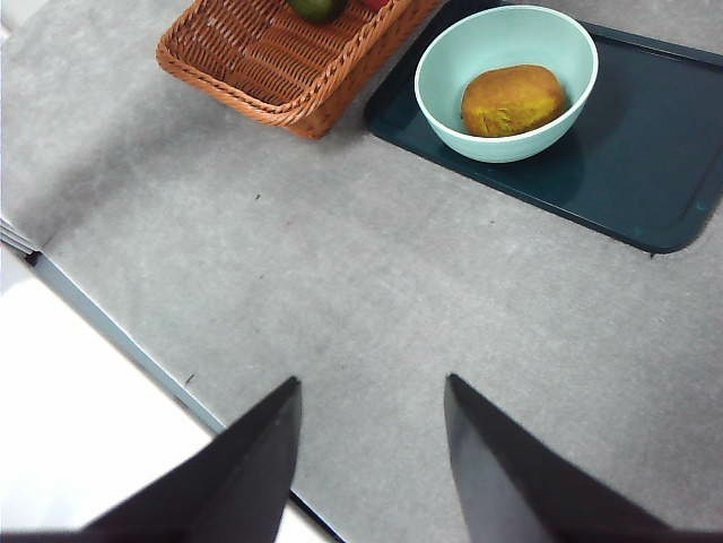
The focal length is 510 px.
Operator: To end up at the basket seen at (285, 70), should the tray seen at (634, 172) be nudged left or right?
Robot: Left
Operator: Must the bowl seen at (493, 39) travel right to line up horizontally with the gripper, which stays where it is? (Y/N)
Robot: N
Operator: Hey, if I nudge the gripper 10cm forward, are the fingertips going to end up short of the tray seen at (634, 172)? (Y/N)
Robot: Y
Operator: I need the gripper to get closer to the bowl seen at (493, 39). In the image, should it go down or up?
Robot: Up
Operator: Which vertical direction in the image should the gripper move in to avoid contact with the basket seen at (285, 70)?
Robot: Down
Operator: Which is it in the photo: is the basket seen at (285, 70) up or down from the tray seen at (634, 172)?
Robot: Up
